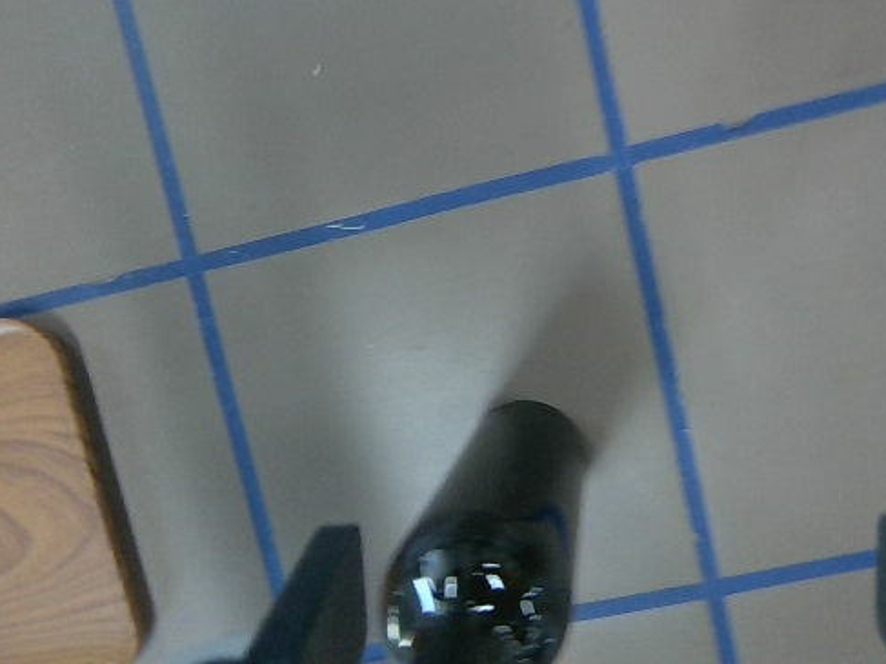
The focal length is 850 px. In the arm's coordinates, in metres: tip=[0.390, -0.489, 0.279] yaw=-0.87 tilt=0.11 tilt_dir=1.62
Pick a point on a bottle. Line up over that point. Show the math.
Bottle: at (481, 573)
Where the gripper would land: (624, 311)
Error right in the image ≈ -0.051 m
Error up in the image ≈ -0.070 m
Image right, in the arm's axes = (cos(yaw), sin(yaw)) = (cos(-0.87), sin(-0.87)) = (0.645, -0.764)
Image up, in the arm's axes = (-sin(yaw), cos(yaw)) = (0.764, 0.645)
Move = error right × image right + error up × image up = -0.051 × (0.645, -0.764) + (-0.070) × (0.764, 0.645) = (-0.086, -0.006) m
Target = tip + move = (0.390, -0.489) + (-0.086, -0.006) = (0.304, -0.495) m
Distance to move = √((-0.086)² + (-0.006)²) = 0.086 m
Lined up before the move (within 0.02 m)? 0.086 ≥ 0.02, so no
